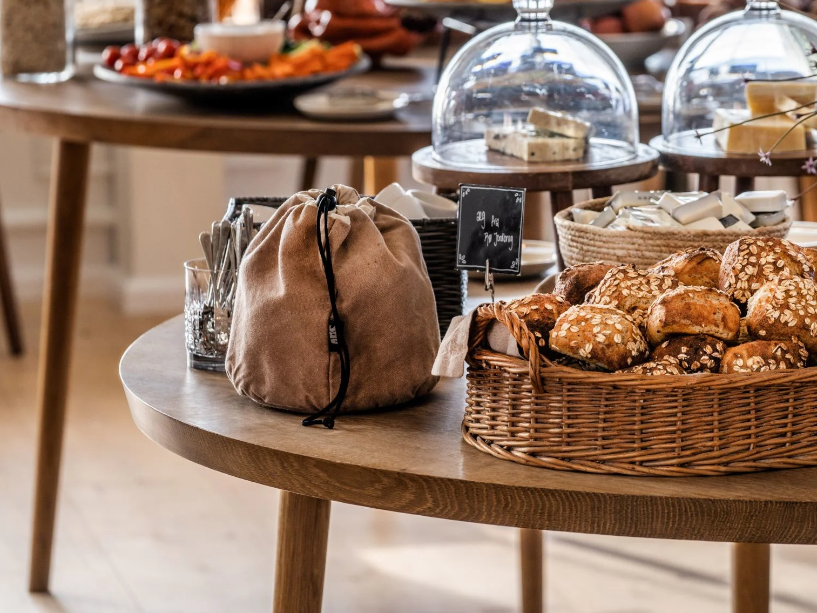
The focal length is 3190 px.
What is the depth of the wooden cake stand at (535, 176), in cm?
316.8
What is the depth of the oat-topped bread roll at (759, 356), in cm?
261.1
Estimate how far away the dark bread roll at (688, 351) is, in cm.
262.4
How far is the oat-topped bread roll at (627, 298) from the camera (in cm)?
270.2
